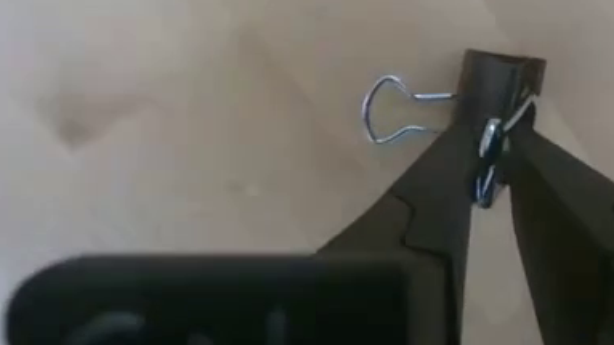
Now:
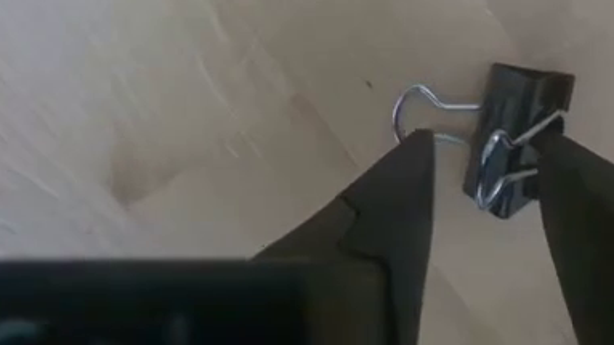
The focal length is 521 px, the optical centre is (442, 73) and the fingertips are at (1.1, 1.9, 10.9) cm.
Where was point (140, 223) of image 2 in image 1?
[84, 166]
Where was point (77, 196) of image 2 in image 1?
[18, 131]
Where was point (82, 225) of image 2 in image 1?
[26, 164]
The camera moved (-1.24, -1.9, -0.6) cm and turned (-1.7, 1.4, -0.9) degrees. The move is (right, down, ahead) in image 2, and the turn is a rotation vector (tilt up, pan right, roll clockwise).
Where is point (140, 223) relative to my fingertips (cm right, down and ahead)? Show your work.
Same point in image 1: (84, 166)
Lens distortion: small
With the camera's turn undone = (84, 166) rotated by (1.7, -1.4, 0.9) degrees = (65, 146)
Shift in y = 146 - 223 = -77 px
Pixels from centre = 146 - 73 = 73 px
Depth = (focal length * move down - pixels from centre * move ahead) / shift = (521 * (-1.9) - 73 * (-0.6)) / (-77) = (-989.9 - (-43.8)) / (-77) = -946.1 / (-77) = 12.3 cm
Right of the camera = (x - centre x) * depth / focal length = (140 - 442) * 12.3 / 521 = -7.1 cm
Down from the camera = (y - centre y) * depth / focal length = (223 - 73) * 12.3 / 521 = 3.5 cm
Offset = (right, down, depth) - fingertips = (-7.1, 3.5, 12.3) - (1.1, 1.9, 10.9) = (-8.2, 1.6, 1.4) cm
Between the fingers? no
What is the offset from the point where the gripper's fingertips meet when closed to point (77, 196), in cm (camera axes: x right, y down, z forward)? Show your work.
Same point in image 1: (18, 131)
Lens distortion: small
With the camera's turn undone = (18, 131) rotated by (1.7, -1.4, 0.9) degrees = (-3, 110)
Shift in y = 110 - 196 = -86 px
Pixels from centre = 110 - 73 = 37 px
Depth = (focal length * move down - pixels from centre * move ahead) / shift = (521 * (-1.9) - 37 * (-0.6)) / (-86) = (-989.9 - (-22.2)) / (-86) = -967.7 / (-86) = 11.3 cm
Right of the camera = (x - centre x) * depth / focal length = (77 - 442) * 11.3 / 521 = -7.9 cm
Down from the camera = (y - centre y) * depth / focal length = (196 - 73) * 11.3 / 521 = 2.7 cm
Offset = (right, down, depth) - fingertips = (-7.9, 2.7, 11.3) - (1.1, 1.9, 10.9) = (-9.0, 0.8, 0.4) cm
Between the fingers? no
